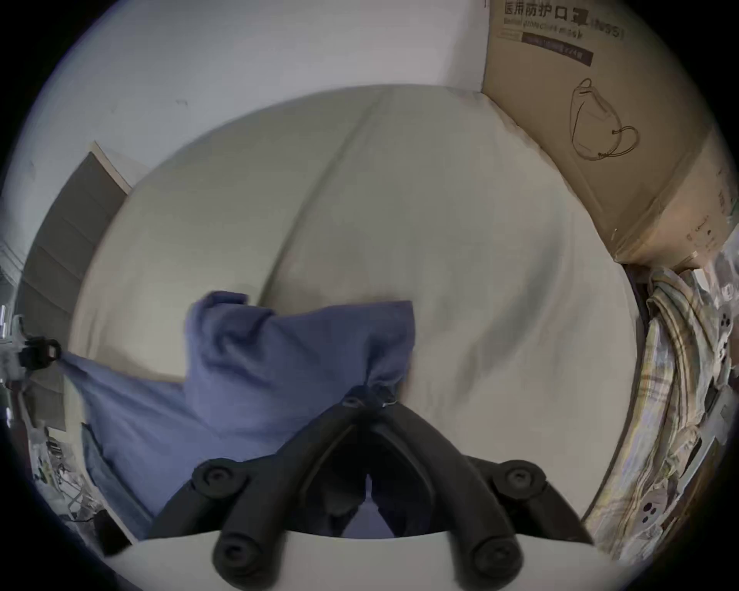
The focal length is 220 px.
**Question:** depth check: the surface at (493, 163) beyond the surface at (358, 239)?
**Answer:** Yes

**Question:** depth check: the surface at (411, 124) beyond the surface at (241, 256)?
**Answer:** Yes

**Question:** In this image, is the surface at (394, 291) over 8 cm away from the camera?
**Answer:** Yes

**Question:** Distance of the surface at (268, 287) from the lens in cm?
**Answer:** 17.7 cm

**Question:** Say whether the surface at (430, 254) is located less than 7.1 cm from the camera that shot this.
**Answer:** No

